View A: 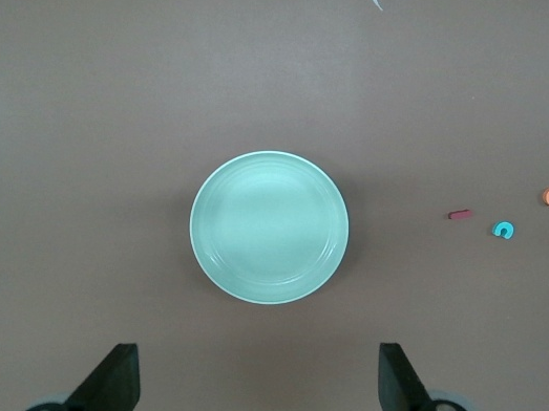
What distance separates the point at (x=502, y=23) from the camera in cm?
48 cm
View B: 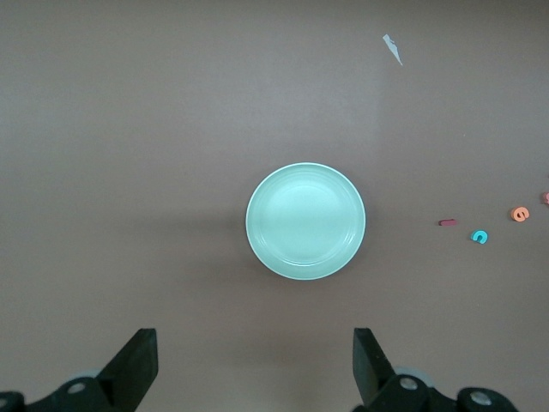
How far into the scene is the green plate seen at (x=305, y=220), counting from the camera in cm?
57 cm
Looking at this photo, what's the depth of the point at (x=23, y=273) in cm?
58 cm
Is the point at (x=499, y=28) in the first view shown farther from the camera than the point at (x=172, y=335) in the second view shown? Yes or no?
no
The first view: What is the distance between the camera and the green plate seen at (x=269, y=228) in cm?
53 cm
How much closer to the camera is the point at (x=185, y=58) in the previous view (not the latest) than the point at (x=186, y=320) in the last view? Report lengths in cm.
11 cm
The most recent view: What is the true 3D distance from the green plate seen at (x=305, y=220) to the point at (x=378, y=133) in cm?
19 cm
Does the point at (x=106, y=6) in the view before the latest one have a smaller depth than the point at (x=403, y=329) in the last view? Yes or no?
yes
